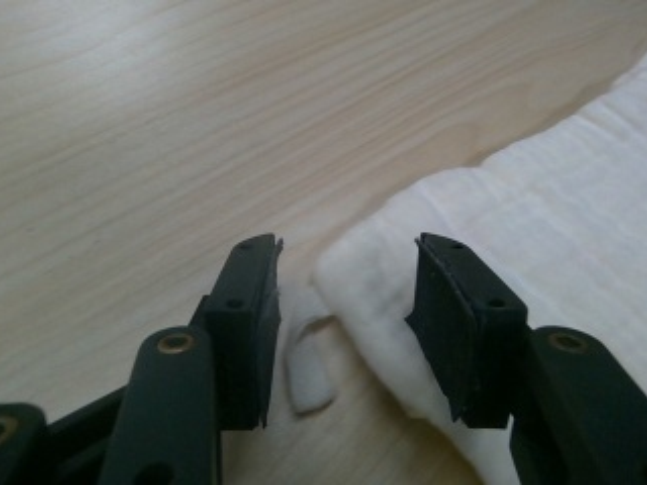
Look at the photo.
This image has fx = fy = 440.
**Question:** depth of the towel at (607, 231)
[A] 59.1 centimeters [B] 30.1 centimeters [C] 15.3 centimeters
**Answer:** [C] 15.3 centimeters

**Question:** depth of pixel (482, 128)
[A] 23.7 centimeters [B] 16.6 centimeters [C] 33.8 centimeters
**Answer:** [B] 16.6 centimeters

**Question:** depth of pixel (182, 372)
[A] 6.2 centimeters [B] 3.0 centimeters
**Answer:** [A] 6.2 centimeters

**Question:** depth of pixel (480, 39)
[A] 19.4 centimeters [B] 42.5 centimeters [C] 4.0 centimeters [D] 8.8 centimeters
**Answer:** [A] 19.4 centimeters

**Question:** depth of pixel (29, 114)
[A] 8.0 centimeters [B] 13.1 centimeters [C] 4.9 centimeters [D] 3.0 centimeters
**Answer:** [B] 13.1 centimeters

